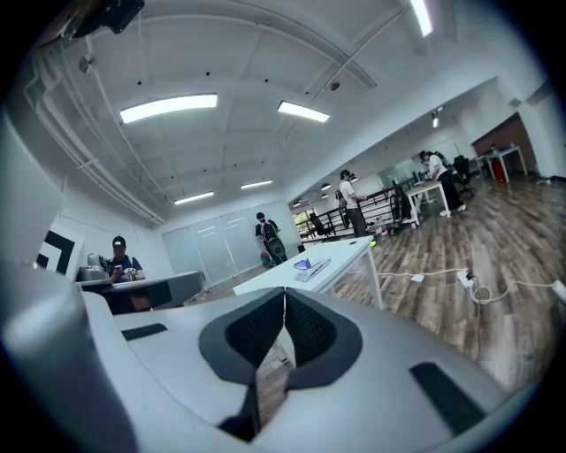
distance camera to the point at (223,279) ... 4407 millimeters.
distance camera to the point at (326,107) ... 2693 millimeters.
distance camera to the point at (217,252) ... 4530 millimeters.
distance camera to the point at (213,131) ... 2576 millimeters.
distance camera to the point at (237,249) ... 4859 millimeters.
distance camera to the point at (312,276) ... 611 millimeters.
